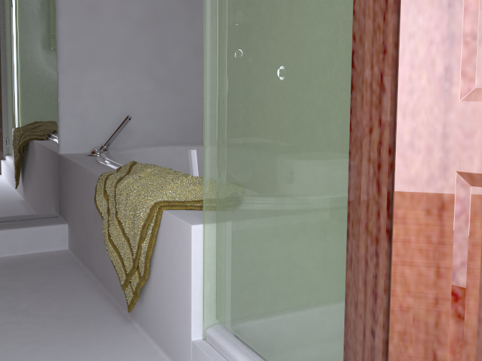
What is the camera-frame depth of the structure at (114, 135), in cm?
320.4
